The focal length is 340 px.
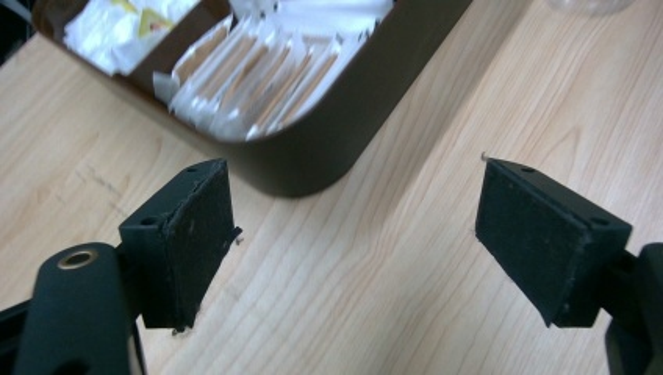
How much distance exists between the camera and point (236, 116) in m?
0.160

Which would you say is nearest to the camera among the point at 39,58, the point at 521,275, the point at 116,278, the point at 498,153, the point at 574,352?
the point at 116,278

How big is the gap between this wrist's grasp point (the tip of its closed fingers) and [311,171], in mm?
63

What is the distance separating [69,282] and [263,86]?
4.84 inches

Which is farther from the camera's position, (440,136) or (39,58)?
(39,58)

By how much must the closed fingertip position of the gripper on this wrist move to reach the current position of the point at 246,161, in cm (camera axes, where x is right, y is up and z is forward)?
(-4.4, 0.7, 4.7)

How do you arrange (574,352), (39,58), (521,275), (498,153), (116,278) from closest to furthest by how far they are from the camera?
1. (116,278)
2. (521,275)
3. (574,352)
4. (498,153)
5. (39,58)

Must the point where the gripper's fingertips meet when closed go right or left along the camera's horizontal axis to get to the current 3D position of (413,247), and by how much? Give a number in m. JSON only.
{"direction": "right", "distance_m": 0.036}

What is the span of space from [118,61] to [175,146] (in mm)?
60

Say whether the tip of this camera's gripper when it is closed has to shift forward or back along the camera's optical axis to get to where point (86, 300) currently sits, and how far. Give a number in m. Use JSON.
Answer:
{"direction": "back", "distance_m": 0.051}

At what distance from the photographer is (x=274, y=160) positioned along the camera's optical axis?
0.151 metres

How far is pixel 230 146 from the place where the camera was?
14.0 centimetres

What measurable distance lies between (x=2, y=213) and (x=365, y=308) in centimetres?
27.7

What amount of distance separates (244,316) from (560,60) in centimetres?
22.3

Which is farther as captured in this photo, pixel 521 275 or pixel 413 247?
pixel 413 247

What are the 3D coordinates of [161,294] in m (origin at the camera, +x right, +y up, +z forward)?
(-0.037, -0.023, 0.073)

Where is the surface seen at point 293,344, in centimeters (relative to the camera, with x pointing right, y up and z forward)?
(-1.8, -7.5, 16.2)

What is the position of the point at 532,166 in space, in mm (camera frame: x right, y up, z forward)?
(101, 11, 170)

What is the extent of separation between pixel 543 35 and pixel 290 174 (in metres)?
0.171

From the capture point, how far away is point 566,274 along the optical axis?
7.1cm

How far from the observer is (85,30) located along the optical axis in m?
0.250

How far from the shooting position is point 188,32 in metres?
0.209

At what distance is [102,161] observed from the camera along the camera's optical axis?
246mm

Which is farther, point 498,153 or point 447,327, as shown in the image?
point 498,153

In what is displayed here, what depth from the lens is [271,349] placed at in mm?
164

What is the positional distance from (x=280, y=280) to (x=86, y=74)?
0.886 feet

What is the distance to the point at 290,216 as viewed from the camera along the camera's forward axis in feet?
0.625
